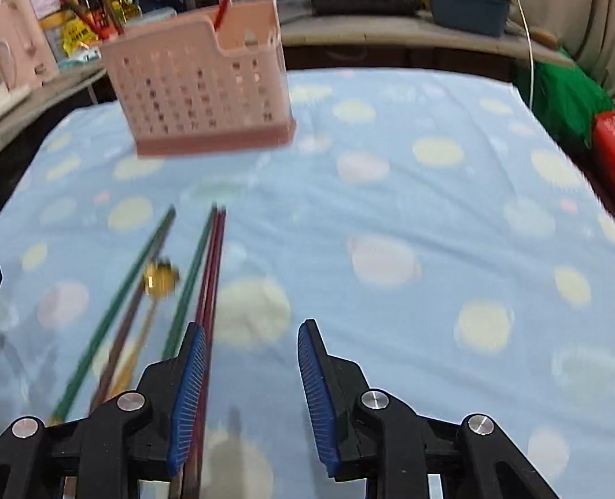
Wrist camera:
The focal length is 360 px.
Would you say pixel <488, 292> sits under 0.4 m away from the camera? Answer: Yes
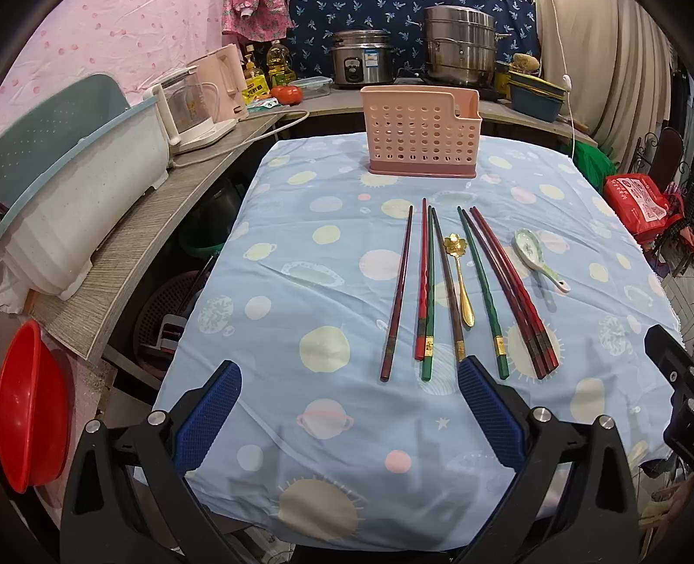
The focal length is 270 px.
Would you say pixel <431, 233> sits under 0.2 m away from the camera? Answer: No
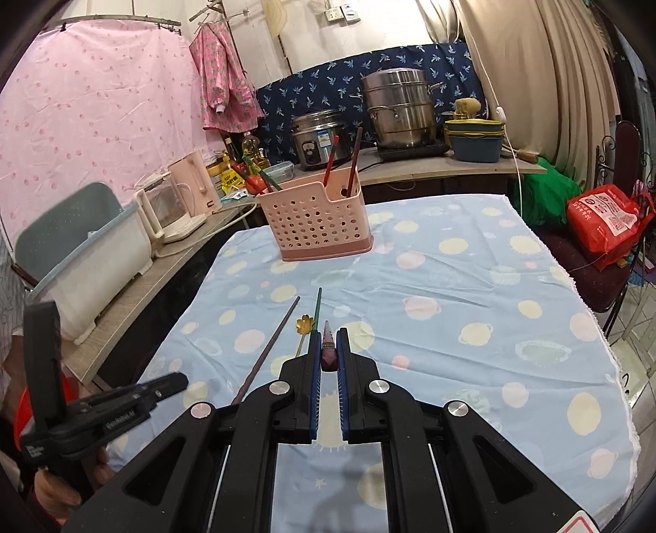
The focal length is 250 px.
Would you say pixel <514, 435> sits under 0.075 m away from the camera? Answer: No
